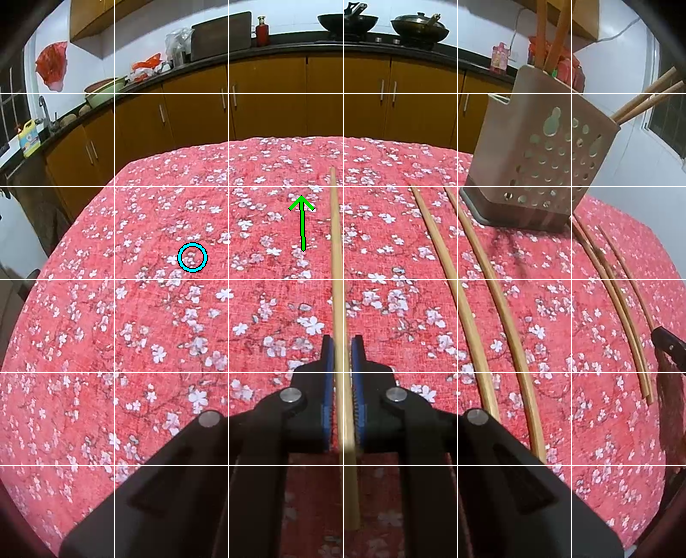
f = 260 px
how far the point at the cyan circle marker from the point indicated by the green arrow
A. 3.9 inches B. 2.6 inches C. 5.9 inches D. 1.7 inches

A. 3.9 inches

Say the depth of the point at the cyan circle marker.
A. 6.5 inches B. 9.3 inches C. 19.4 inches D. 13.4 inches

A. 6.5 inches

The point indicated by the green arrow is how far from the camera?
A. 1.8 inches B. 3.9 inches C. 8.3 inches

C. 8.3 inches

